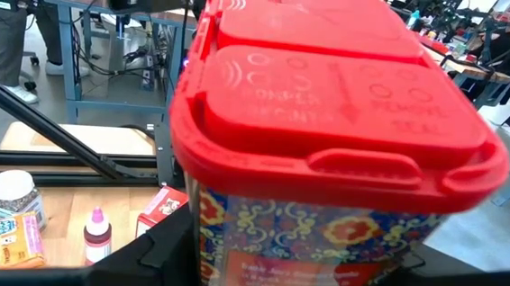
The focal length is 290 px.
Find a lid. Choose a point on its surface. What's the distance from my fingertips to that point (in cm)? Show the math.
Where the fingertips would meet: at (266, 209), depth: about 10.9 cm
Lid: at (329, 85), depth: about 5.1 cm
Ahead = object depth - fingertip depth = 5.1 - 10.9 = -5.8 cm
Right of the fingertips: about 0.5 cm
Down from the fingertips: about -3.1 cm
Distance = sqrt(ahead^2 + right^2 + down^2) = sqrt((-5.8)^2 + 0.5^2 + (-3.1)^2) = 6.6 cm
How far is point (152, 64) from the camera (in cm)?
231.7
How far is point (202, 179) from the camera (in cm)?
4.5
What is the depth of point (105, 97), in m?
1.933
